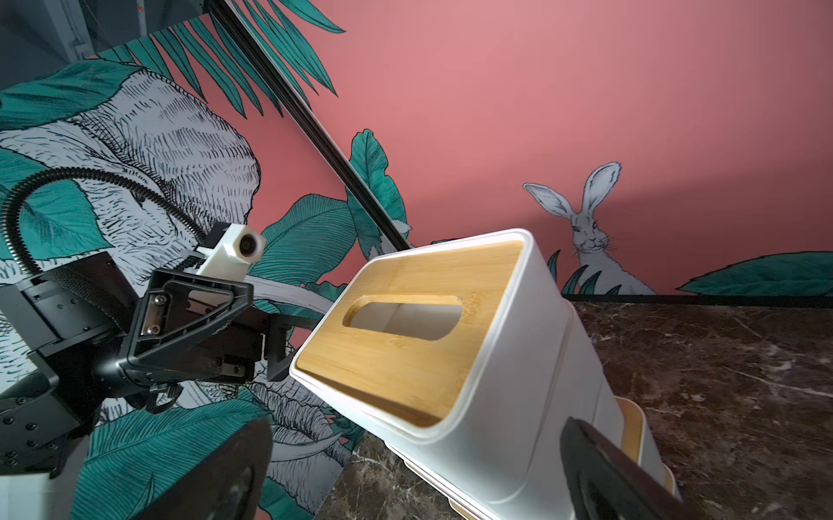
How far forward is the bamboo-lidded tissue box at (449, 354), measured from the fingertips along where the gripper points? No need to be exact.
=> About 2 inches.
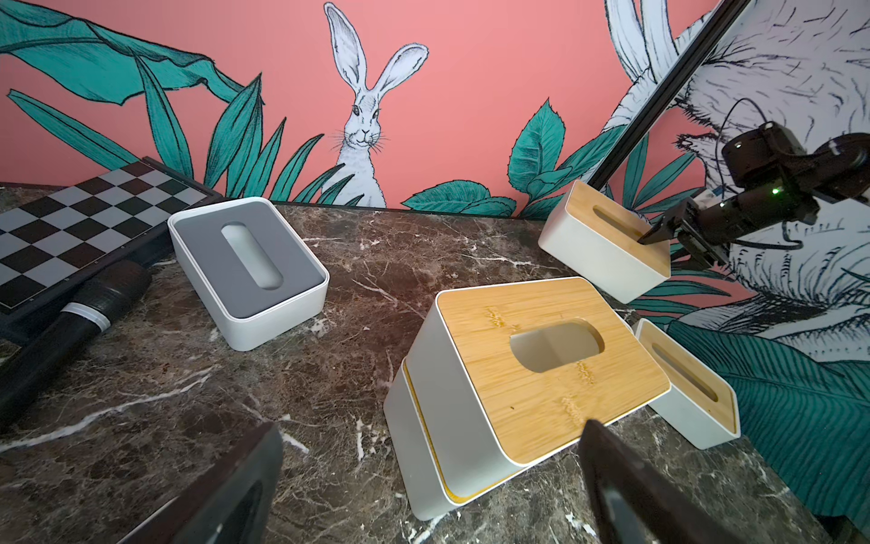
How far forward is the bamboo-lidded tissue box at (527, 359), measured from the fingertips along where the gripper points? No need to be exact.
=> About 5 inches.
